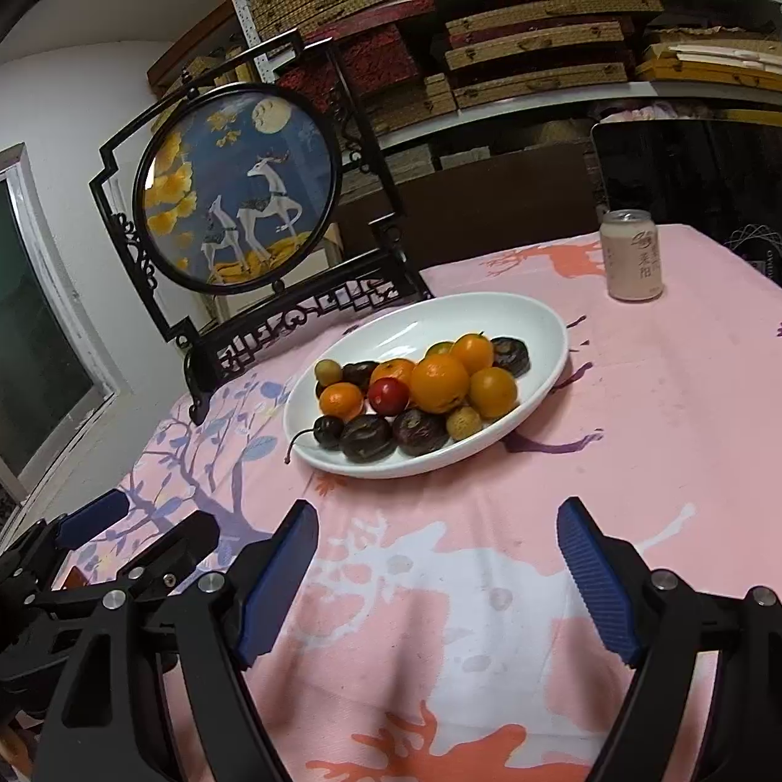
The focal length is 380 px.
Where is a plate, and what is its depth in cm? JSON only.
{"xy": [402, 334], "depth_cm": 41.8}
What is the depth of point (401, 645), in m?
0.169
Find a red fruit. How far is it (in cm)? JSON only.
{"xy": [388, 395], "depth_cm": 27.5}
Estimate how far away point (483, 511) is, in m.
0.224
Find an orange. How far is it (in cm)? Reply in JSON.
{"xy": [440, 382], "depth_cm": 24.9}
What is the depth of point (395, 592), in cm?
19.7
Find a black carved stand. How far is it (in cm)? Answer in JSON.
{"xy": [378, 278], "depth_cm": 51.9}
